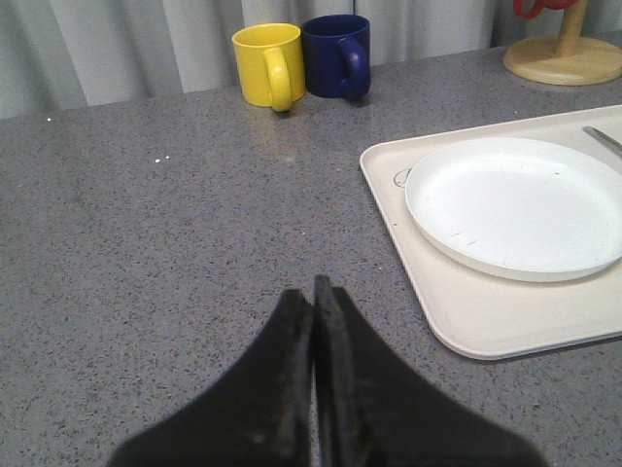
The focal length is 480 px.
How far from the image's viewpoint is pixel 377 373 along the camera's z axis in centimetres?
7.9

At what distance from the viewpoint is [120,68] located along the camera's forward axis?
66.6cm

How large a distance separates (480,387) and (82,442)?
24.2cm

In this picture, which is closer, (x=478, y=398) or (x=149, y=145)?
(x=478, y=398)

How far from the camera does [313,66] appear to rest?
616 mm

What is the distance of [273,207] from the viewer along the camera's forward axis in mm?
452

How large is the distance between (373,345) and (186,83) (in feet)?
2.16

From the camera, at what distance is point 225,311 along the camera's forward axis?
14.03 inches

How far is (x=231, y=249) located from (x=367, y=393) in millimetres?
346

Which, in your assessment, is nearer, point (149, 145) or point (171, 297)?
point (171, 297)

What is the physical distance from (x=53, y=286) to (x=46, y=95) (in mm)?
411

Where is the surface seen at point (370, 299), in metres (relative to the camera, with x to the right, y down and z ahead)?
(0.044, 0.065, 0.353)

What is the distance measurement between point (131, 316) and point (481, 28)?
613 mm

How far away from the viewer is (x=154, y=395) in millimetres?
308

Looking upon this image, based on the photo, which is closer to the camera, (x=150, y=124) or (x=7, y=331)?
(x=7, y=331)

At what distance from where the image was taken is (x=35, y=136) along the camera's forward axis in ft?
2.02

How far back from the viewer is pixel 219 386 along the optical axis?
0.07 m

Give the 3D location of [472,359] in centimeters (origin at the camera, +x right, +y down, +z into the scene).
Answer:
(10.3, 9.5, 30.8)

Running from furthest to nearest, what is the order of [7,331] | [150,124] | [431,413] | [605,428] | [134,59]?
[134,59], [150,124], [7,331], [605,428], [431,413]

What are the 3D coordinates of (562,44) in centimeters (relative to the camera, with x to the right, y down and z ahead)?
(32.8, -21.9, 63.0)

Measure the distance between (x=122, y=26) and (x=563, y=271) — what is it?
602 millimetres

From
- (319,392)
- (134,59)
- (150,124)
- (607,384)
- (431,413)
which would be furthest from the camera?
(134,59)

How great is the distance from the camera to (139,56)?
26.66 inches
